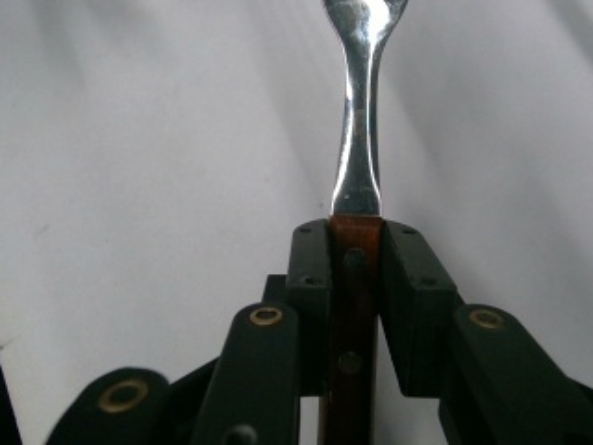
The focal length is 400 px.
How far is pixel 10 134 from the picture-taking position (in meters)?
0.167

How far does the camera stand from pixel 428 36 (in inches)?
5.80

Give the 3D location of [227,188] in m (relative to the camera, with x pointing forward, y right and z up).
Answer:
(0.148, -0.025, 0.012)

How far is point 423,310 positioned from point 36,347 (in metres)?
0.143

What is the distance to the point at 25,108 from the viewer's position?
168mm

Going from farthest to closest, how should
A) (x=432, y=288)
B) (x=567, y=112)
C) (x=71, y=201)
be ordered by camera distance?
(x=71, y=201)
(x=567, y=112)
(x=432, y=288)

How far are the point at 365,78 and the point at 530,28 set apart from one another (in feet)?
0.320

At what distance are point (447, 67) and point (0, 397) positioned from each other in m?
0.201

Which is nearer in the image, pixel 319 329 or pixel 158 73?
pixel 319 329

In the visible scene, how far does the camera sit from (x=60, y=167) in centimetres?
16.0

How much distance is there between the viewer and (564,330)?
0.122 m

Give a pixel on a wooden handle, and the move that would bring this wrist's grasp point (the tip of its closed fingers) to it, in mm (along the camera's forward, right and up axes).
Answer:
[351, 306], offset (-27, -2, -11)

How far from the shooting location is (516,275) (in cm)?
12.7

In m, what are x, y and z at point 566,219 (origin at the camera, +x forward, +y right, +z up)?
(0.128, 0.088, 0.001)

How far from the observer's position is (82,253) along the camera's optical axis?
15.2 centimetres

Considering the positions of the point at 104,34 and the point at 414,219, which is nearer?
the point at 414,219

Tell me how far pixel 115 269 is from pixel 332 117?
0.096 m

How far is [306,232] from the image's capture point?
8.9cm
